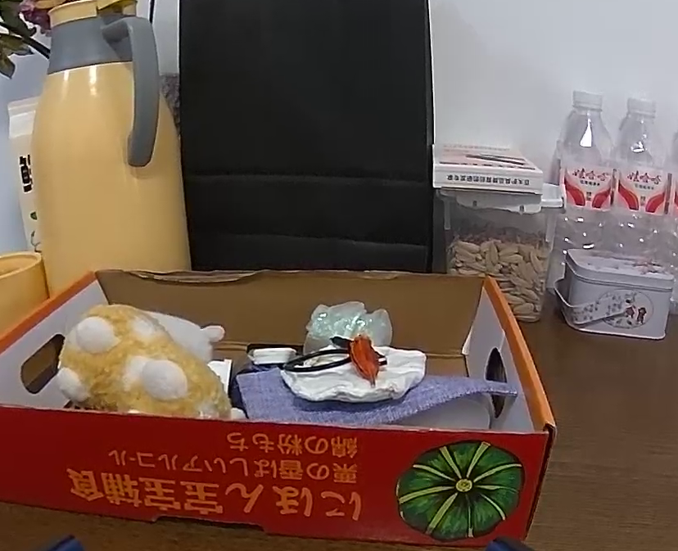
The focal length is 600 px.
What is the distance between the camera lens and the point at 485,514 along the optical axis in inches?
10.50

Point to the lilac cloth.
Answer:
[363, 411]

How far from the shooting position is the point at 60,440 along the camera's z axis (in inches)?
10.82

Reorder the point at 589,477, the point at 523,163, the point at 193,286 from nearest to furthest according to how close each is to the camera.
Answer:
the point at 589,477 → the point at 193,286 → the point at 523,163

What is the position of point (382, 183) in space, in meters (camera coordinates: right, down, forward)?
(0.042, -0.089, 0.581)

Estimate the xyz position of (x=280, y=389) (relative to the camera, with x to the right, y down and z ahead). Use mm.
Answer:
(-33, 65, 344)

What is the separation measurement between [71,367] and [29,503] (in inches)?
3.40

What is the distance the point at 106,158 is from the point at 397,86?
266 millimetres

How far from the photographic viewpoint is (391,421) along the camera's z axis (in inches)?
11.80

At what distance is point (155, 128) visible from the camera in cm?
46.9

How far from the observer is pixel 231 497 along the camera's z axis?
0.28 m

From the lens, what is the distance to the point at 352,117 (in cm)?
57.1

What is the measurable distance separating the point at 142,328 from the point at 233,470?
9.4 centimetres

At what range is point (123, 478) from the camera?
0.918 ft

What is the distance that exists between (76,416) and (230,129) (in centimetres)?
40.1

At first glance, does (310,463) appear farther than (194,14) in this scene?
No

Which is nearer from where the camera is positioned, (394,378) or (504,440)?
(504,440)

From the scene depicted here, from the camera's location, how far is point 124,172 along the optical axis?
0.49 m
